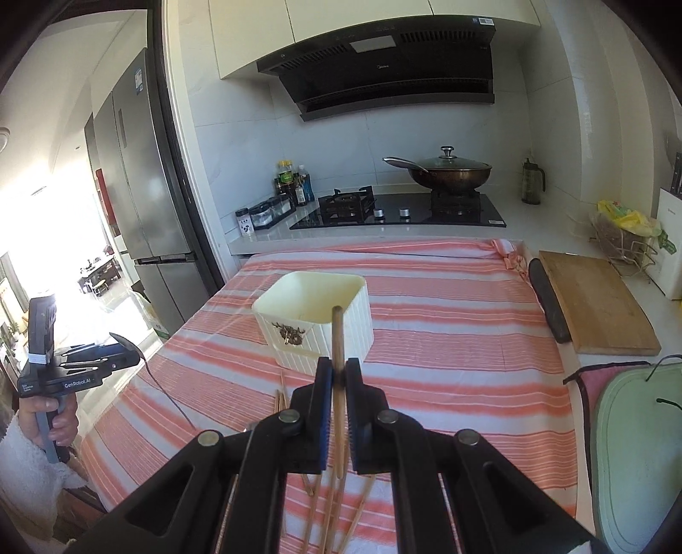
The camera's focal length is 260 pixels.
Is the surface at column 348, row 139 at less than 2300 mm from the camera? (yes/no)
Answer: yes
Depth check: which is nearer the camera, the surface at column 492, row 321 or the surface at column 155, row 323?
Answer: the surface at column 492, row 321
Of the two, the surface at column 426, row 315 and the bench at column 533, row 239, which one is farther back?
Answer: the bench at column 533, row 239
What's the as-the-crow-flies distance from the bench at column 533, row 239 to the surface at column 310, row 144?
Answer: 1123 mm
